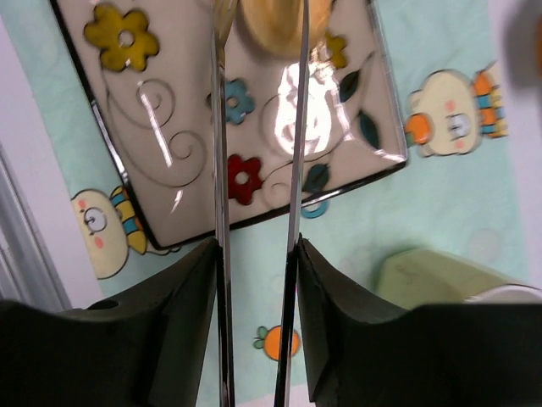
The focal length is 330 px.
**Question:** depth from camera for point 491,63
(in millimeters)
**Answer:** 268 millimeters

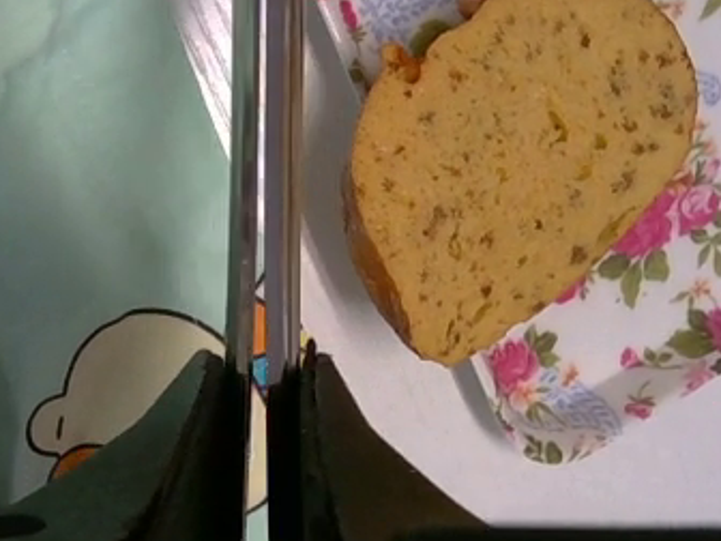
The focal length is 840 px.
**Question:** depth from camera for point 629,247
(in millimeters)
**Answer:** 271 millimeters

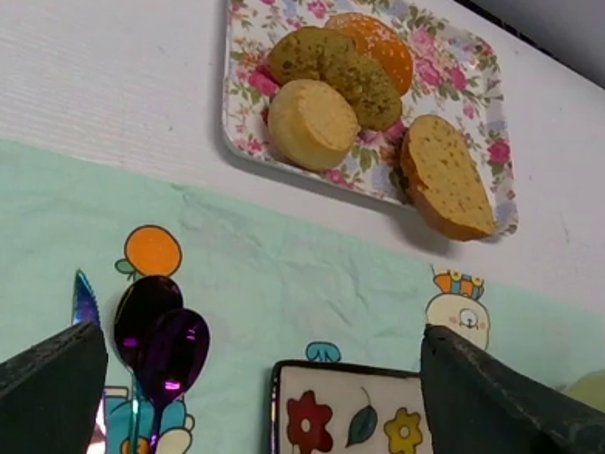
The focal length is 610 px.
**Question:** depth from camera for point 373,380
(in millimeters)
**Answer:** 402 millimeters

